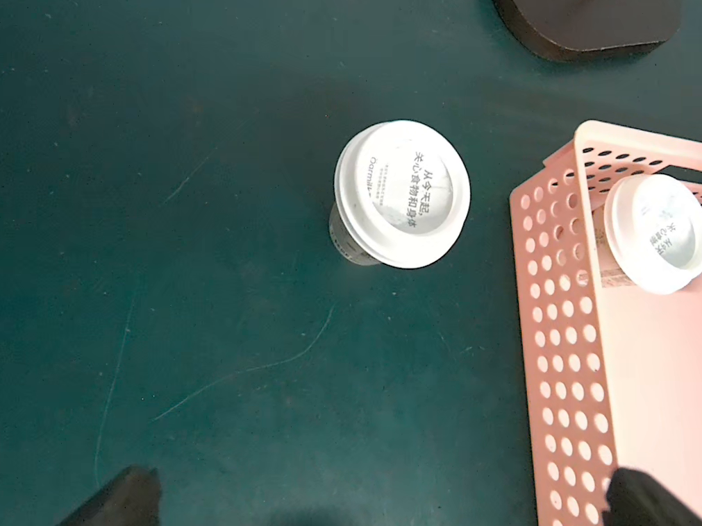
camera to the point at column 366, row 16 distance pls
13.2 inches
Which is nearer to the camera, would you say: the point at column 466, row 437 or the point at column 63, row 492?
the point at column 63, row 492
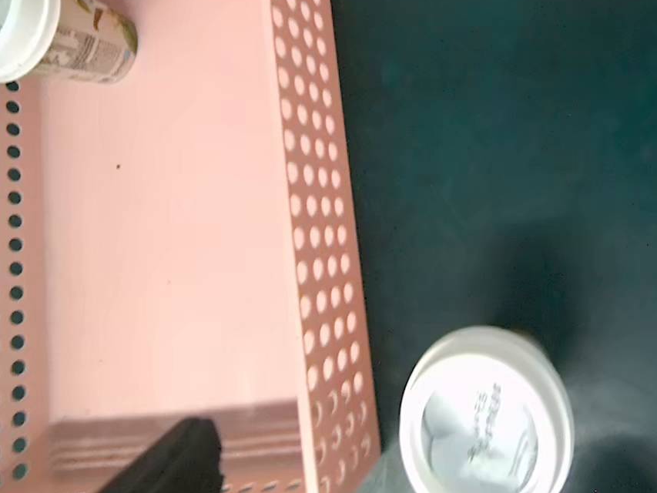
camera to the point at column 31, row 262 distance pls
16.3 inches
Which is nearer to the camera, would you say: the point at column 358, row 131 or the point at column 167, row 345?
the point at column 358, row 131
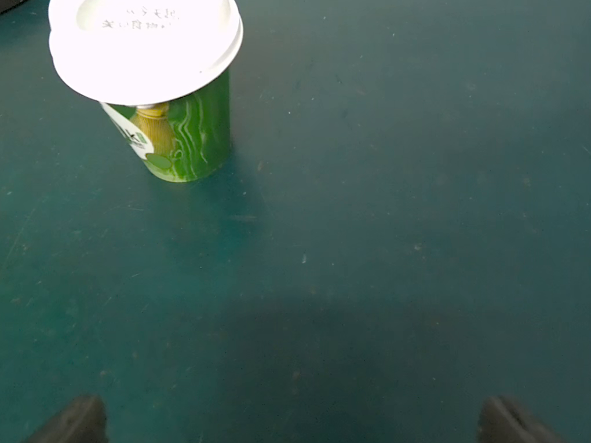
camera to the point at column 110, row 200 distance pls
7.5 inches
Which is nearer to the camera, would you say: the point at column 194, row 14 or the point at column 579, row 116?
the point at column 194, row 14
